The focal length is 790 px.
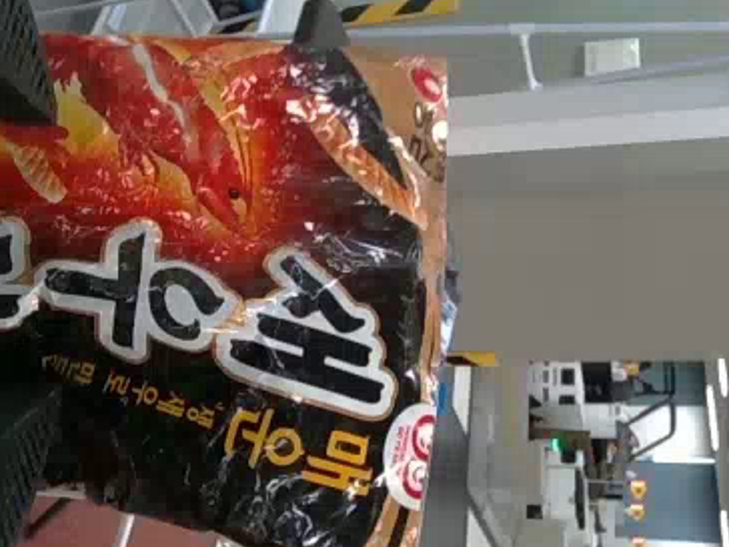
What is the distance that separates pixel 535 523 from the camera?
23.615 feet

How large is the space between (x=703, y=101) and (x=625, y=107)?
23 millimetres

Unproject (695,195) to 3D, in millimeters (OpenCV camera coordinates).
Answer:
(659, -157, 1581)

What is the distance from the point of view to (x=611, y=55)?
65.24 inches

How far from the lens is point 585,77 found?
5.396 feet

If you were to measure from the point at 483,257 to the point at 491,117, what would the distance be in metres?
1.632

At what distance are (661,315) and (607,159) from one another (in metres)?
0.545

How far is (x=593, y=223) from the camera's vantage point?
5.610ft

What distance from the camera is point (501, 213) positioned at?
174.1cm

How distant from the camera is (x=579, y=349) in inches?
84.39

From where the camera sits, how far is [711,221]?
1.631 metres

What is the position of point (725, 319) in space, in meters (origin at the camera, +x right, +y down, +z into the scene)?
(0.864, 0.110, 1.909)

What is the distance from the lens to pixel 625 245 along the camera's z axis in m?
1.752
